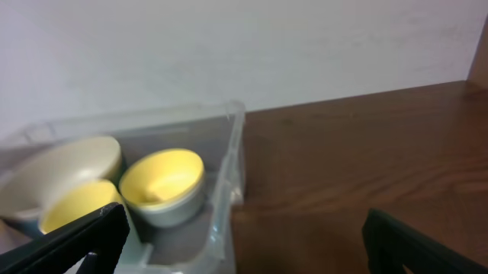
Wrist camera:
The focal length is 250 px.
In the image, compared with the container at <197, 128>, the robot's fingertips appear lower.
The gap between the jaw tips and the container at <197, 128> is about 31.5 cm.
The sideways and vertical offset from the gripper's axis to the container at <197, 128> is 7.4 cm to the left and 8.3 cm down.
